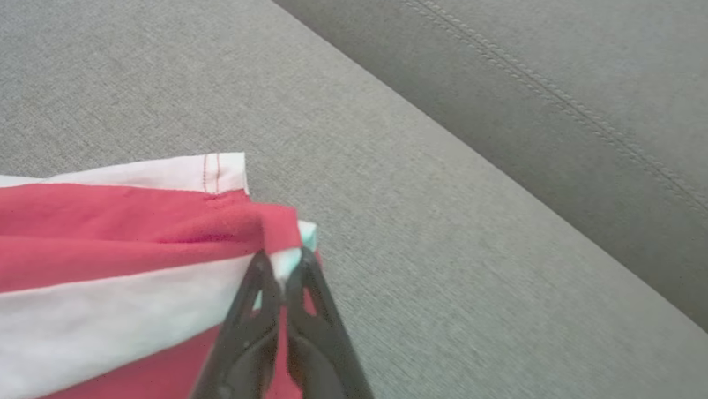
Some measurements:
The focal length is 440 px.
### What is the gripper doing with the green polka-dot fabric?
The fabric is actually red and white striped, and the gripper is pinching it.

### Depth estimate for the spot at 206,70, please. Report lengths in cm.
23.6 centimeters from the camera.

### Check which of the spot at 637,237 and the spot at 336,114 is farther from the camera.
The spot at 637,237 lies farther out.

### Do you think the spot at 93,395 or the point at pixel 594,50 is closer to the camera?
The spot at 93,395, I think.

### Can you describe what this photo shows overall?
A dark gripper is pinching a piece of striped fabric near its edge. The fabric lies on a grey upholstered surface that looks like part of a sofa. Another grey upholstered section with a stitched seam fills the upper right.

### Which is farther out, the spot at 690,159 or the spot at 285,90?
The more distant is the spot at 690,159.

